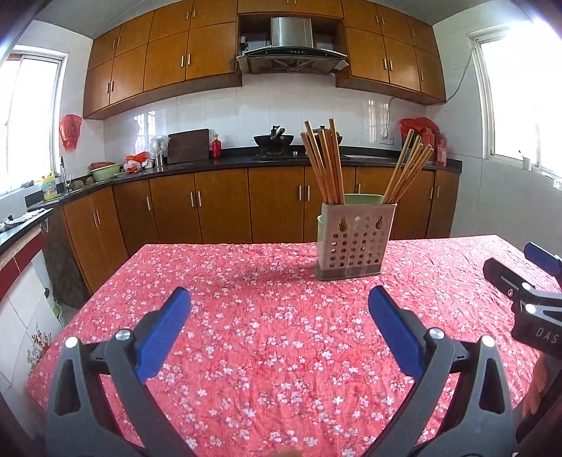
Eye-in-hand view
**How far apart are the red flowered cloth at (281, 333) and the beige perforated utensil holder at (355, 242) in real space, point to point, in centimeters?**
19.6 cm

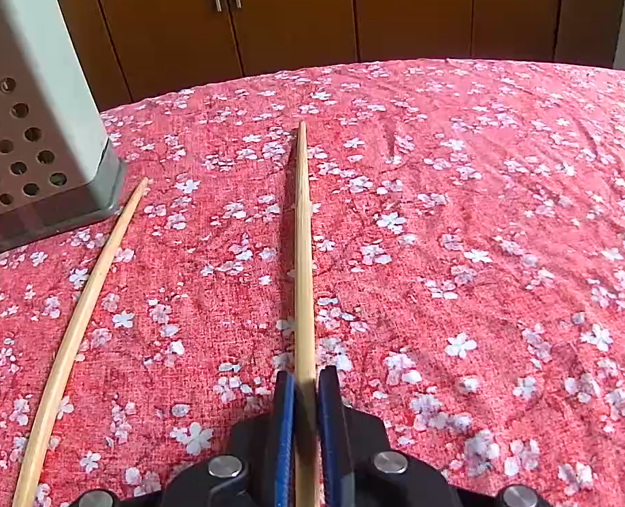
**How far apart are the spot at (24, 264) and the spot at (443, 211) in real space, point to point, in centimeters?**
21.6 cm

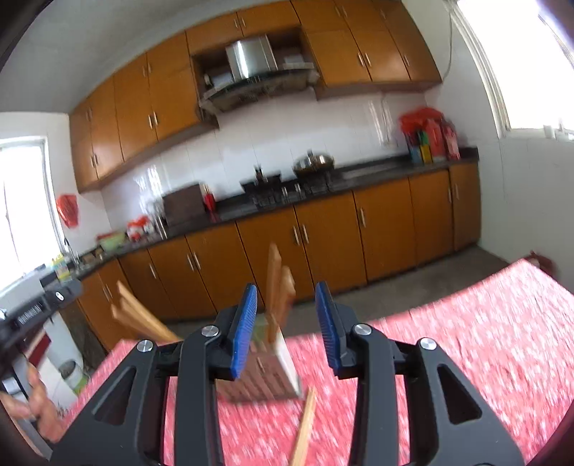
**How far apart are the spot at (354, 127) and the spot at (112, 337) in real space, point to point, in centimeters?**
262.6 cm

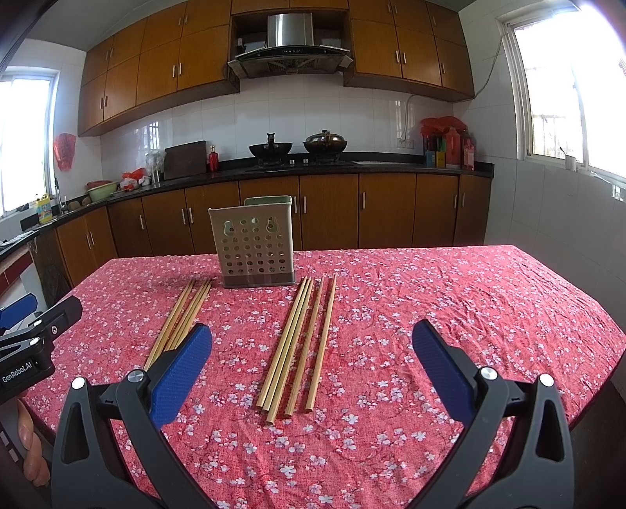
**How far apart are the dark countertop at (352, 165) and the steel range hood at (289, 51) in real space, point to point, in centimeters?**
94.1 cm

